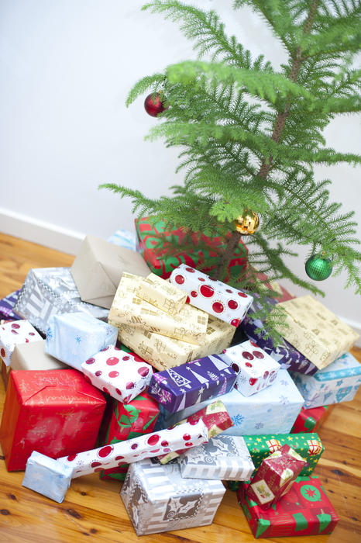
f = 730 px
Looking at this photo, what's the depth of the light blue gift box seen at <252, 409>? 150 cm
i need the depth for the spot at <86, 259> 162 cm
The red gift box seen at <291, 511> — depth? 144 cm
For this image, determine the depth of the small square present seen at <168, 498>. 133 cm
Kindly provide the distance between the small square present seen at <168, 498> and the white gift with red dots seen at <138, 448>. 11 cm
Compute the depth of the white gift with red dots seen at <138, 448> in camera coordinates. 137 cm
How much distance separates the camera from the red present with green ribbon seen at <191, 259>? 164 cm
